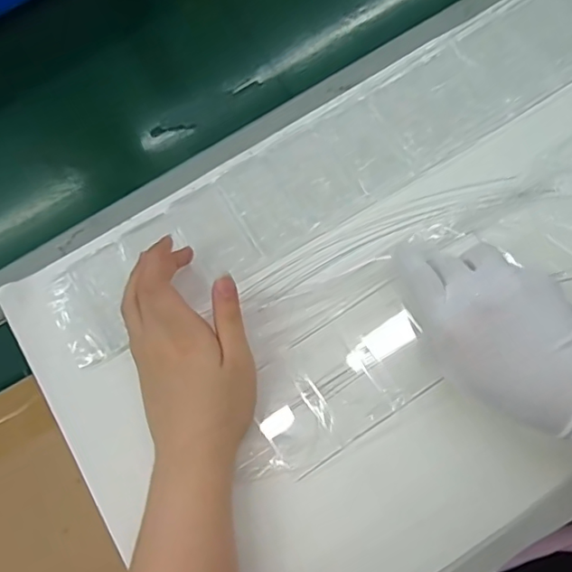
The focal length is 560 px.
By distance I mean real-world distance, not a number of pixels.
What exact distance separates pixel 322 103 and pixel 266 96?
0.06m

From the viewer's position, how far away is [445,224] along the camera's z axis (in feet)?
1.37

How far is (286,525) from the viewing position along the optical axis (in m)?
0.37

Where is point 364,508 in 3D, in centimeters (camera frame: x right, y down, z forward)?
(5.5, 15.4, 37.9)

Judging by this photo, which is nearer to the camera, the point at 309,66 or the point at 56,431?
the point at 56,431

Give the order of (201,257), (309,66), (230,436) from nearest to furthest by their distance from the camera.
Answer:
(230,436)
(201,257)
(309,66)

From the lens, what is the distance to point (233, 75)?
900 millimetres

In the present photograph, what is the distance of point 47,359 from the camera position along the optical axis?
0.41 metres

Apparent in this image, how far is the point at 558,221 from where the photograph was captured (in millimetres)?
393

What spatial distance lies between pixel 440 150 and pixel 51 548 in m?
0.40

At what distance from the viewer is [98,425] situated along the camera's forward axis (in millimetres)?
393

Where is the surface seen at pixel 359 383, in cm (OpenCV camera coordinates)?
(5.1, 6.8, 38.3)

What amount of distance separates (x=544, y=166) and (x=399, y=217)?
109 millimetres

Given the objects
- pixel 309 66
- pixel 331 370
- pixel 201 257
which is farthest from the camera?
pixel 309 66

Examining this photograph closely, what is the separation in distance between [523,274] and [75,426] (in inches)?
12.51

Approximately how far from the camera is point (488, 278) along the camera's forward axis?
0.33 metres

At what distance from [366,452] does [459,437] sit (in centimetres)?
6.6

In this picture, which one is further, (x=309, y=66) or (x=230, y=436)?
(x=309, y=66)

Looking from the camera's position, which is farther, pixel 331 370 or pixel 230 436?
pixel 331 370

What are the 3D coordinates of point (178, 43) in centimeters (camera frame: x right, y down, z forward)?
(-15.9, -35.9, 84.3)

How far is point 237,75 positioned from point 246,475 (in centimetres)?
70.4

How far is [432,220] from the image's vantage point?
42.0cm

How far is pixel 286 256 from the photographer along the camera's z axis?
42.2cm
